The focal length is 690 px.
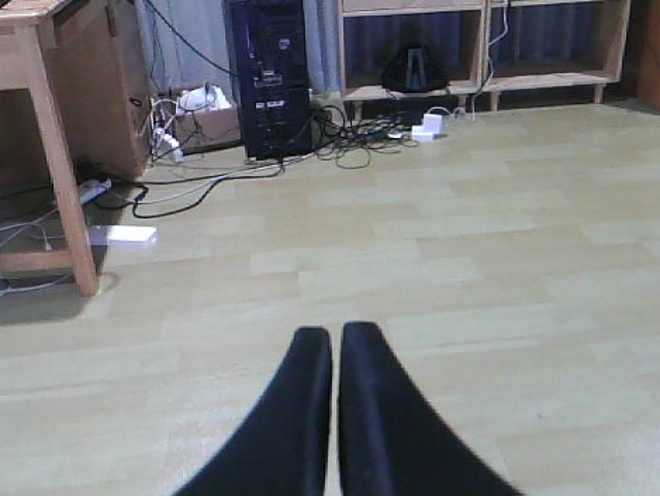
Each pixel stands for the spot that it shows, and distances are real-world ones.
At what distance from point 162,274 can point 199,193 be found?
0.510 meters

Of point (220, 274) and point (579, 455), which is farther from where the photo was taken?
point (220, 274)

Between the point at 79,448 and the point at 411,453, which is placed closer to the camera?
the point at 411,453

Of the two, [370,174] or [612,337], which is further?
[370,174]

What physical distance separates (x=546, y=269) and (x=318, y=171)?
946mm

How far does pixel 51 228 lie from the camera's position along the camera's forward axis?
2.195m

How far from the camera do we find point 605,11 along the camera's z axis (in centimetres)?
290.1

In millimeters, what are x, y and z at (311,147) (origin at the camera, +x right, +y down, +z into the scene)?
(-69, -382, 2626)

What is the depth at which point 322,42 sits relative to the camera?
10.243 ft

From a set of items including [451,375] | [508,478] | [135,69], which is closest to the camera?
[508,478]

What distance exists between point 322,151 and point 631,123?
4.048ft

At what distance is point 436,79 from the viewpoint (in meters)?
2.848

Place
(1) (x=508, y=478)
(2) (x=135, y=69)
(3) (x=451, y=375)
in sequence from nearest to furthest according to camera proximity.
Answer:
1. (1) (x=508, y=478)
2. (3) (x=451, y=375)
3. (2) (x=135, y=69)

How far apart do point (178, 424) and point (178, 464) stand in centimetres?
10.1

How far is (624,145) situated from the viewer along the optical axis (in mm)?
2565

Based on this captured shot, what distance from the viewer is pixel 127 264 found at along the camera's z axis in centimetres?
197.8

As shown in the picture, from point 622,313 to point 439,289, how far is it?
433 mm

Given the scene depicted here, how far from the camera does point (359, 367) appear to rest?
0.101 m

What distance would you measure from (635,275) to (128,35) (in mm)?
1816

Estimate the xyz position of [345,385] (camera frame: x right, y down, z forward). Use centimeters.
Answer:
(0.2, 1.9, 10.0)

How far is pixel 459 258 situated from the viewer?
1.925 metres

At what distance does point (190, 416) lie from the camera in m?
1.442

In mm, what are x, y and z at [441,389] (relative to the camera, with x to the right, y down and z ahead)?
(231, 293, 1475)
